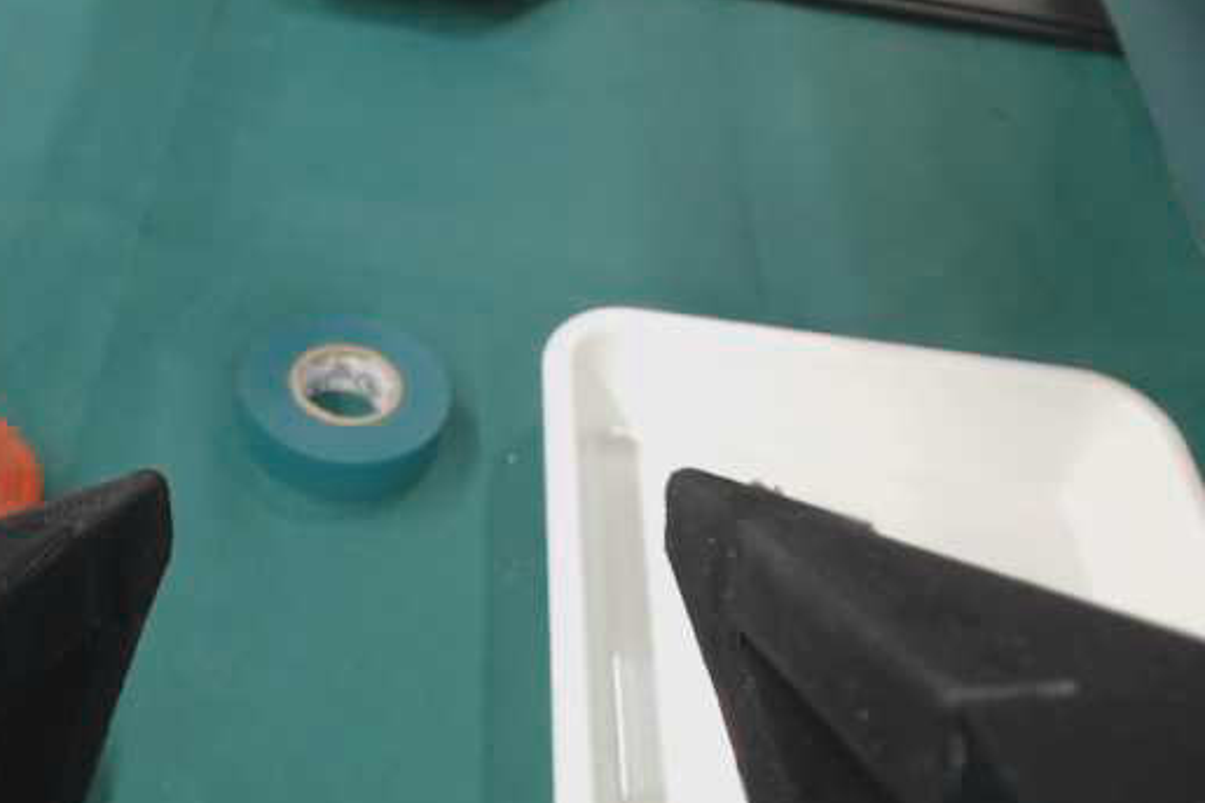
What would you say the width of the teal roll is? Measure in cm.
=> From the image, the width of the teal roll is estimated at 6.8 cm.
Could you estimate how far the teal roll is from the camera? Measure in cm.
=> The camera sees the teal roll at a depth of 50.9 cm.
